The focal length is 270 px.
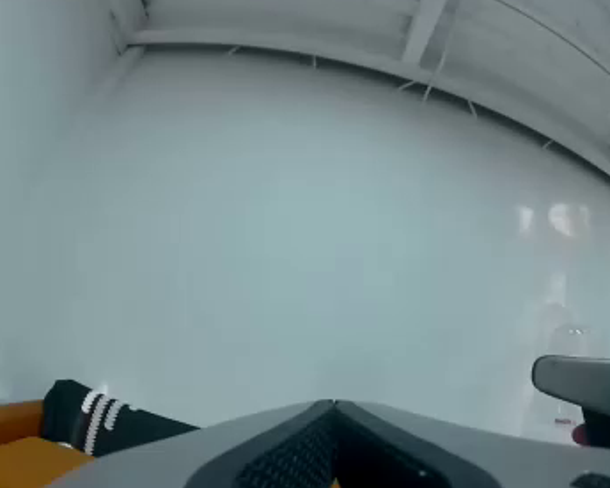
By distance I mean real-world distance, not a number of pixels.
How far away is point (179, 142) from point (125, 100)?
0.63 meters

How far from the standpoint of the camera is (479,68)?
140.5 cm

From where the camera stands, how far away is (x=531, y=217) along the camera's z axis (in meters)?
1.38

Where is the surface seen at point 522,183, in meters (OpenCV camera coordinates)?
(1.447, -0.444, 1.465)

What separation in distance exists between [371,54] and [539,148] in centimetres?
149.1

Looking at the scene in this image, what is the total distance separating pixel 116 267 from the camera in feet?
3.75

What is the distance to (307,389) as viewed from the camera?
1009 mm

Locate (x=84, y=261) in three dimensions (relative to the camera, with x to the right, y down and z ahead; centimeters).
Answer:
(-108.8, 6.4, 113.8)

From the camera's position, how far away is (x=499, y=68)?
1.35 metres

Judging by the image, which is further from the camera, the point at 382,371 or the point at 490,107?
the point at 490,107

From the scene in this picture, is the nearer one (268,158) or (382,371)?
(382,371)

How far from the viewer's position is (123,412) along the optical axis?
2.853 ft

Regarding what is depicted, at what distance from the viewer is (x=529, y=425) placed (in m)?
0.94

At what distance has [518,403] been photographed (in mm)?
988

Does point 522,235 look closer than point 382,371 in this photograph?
No

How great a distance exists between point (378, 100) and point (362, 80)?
20.2cm

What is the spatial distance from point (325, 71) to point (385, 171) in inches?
33.85
